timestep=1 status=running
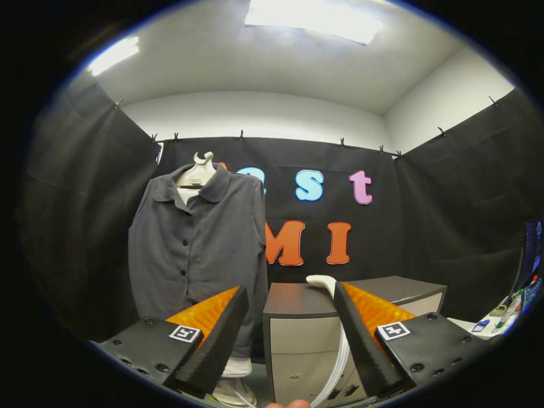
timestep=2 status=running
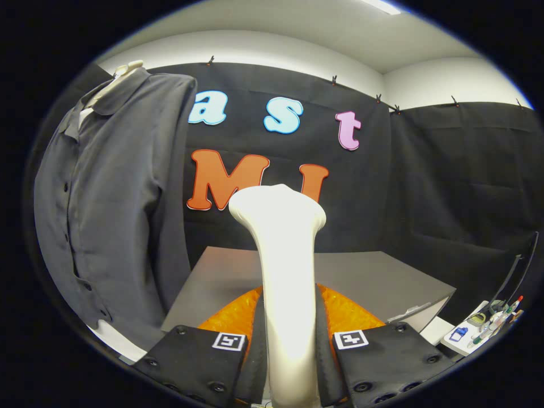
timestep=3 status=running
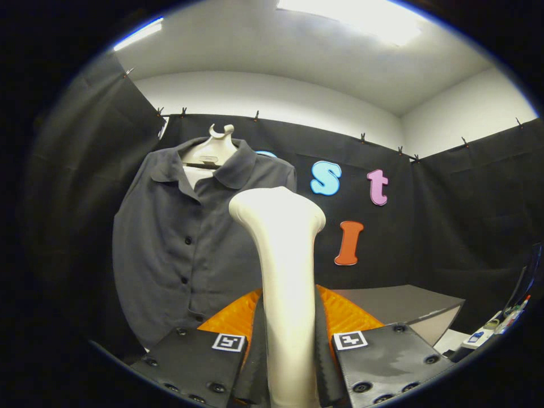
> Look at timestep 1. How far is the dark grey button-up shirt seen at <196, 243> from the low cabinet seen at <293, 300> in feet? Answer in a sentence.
The 3D distance between the dark grey button-up shirt seen at <196, 243> and the low cabinet seen at <293, 300> comes to 1.1 feet.
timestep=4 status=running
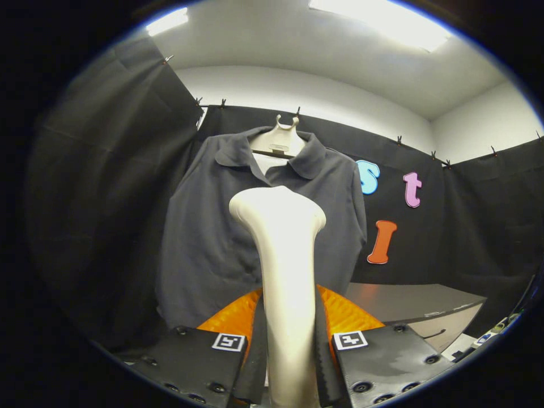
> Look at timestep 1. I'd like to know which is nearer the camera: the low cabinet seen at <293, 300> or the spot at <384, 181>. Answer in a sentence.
Of the low cabinet seen at <293, 300> and the spot at <384, 181>, the one in front from the camera's view is the low cabinet seen at <293, 300>.
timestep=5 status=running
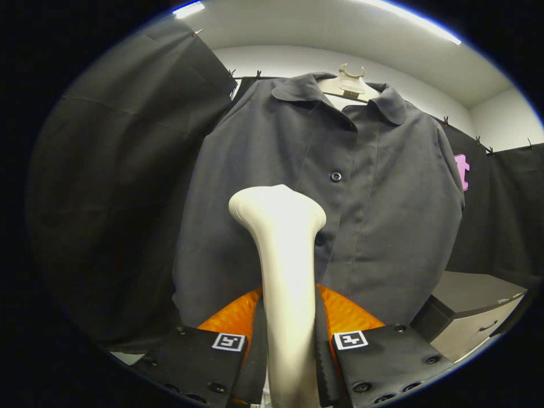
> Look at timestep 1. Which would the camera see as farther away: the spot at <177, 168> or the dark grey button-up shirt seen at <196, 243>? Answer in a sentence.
Between the spot at <177, 168> and the dark grey button-up shirt seen at <196, 243>, the more distant from the lens is the spot at <177, 168>.
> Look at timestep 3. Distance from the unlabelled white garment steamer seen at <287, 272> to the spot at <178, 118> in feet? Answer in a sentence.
Between the spot at <178, 118> and the unlabelled white garment steamer seen at <287, 272>, the distance is 5.5 feet.
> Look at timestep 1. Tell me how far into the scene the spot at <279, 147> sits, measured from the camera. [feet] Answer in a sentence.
Looking through the camera, the spot at <279, 147> is about 4.7 feet away.
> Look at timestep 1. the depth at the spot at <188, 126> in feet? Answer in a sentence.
The spot at <188, 126> lies at roughly 6.9 feet from the camera.
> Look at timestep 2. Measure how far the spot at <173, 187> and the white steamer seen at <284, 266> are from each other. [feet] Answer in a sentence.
Between the spot at <173, 187> and the white steamer seen at <284, 266>, the distance is 0.7 feet.
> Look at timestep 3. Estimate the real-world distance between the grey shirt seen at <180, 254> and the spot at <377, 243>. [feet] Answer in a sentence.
The Euclidean distance from the grey shirt seen at <180, 254> to the spot at <377, 243> measures 3.8 feet.
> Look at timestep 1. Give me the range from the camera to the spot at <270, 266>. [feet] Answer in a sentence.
The spot at <270, 266> has a depth from the camera of 3.6 feet.
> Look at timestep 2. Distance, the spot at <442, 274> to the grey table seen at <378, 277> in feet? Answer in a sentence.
A string stretched from the spot at <442, 274> to the grey table seen at <378, 277> would measure 2.7 feet.
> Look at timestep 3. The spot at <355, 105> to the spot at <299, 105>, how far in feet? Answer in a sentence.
Measured in 3D, the distance from the spot at <355, 105> to the spot at <299, 105> is 3.0 feet.
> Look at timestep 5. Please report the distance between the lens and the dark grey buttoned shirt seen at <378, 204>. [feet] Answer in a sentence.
The distance between the lens and the dark grey buttoned shirt seen at <378, 204> is 0.7 feet.
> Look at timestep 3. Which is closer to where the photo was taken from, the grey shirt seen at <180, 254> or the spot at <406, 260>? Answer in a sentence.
Of the two, the grey shirt seen at <180, 254> and the spot at <406, 260>, the one nearest the camera is the grey shirt seen at <180, 254>.
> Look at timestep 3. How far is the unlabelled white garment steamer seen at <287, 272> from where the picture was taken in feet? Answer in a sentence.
The unlabelled white garment steamer seen at <287, 272> appears at a camera distance of 0.4 feet.
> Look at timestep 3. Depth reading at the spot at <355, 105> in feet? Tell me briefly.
The spot at <355, 105> is at a depth of 7.1 feet.
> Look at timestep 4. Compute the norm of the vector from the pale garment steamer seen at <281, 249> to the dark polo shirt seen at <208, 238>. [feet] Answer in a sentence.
The segment joining the pale garment steamer seen at <281, 249> and the dark polo shirt seen at <208, 238> has a length of 0.9 feet.
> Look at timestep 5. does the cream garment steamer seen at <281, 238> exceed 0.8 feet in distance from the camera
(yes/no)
no
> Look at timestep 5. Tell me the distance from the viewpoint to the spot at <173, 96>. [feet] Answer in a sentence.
The distance from the camera to the spot at <173, 96> is 2.1 feet.
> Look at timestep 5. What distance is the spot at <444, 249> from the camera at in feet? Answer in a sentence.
Along the camera's viewing axis, the spot at <444, 249> is 0.6 feet out.
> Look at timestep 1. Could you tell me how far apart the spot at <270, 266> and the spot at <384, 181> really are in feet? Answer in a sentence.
The 3D distance between the spot at <270, 266> and the spot at <384, 181> comes to 3.9 feet.
